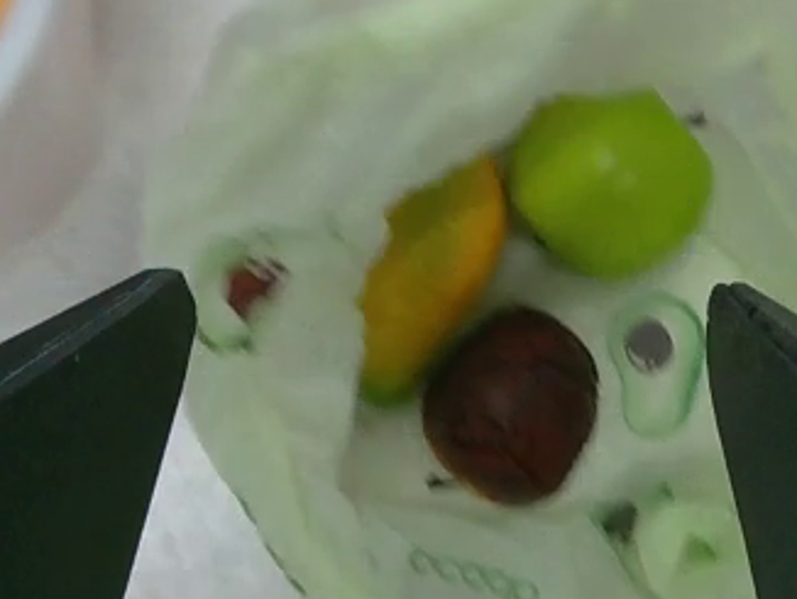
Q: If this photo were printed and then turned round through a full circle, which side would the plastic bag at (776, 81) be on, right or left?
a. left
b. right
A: b
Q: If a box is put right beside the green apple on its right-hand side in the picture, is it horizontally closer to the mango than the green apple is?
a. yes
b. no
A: b
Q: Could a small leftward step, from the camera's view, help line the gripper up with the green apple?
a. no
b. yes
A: a
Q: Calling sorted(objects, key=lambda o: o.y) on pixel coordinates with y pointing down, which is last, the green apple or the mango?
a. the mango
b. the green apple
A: a
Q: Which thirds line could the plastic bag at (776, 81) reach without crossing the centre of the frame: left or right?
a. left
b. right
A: b
